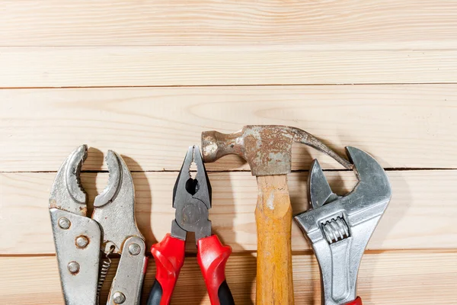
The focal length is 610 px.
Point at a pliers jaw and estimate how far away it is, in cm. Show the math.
Position in the image: (192, 199)
Opposite edges: (193, 146), (196, 240)
Size in the image = √((196 - 193)² + (240 - 146)²) = 94 px
Physical size ≈ 7.8 cm
Distance from the camera = focal length × physical size / size in the image = 610 × 7.8 / 94 = 50.6 cm
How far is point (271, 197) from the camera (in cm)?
49.5
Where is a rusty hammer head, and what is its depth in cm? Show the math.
Position in the image: (263, 146)
Opposite edges: (202, 145), (351, 165)
Size in the image = √((351 - 202)² + (165 - 145)²) = 150 px
Physical size ≈ 12.4 cm
Distance from the camera = focal length × physical size / size in the image = 610 × 12.4 / 150 = 50.4 cm
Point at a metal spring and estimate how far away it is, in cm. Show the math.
Position in the image: (103, 272)
Opposite edges: (97, 303), (111, 247)
Size in the image = √((111 - 97)² + (303 - 247)²) = 58 px
Physical size ≈ 4.9 cm
Distance from the camera = focal length × physical size / size in the image = 610 × 4.9 / 58 = 51.5 cm
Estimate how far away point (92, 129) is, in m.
0.53
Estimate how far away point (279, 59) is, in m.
0.54
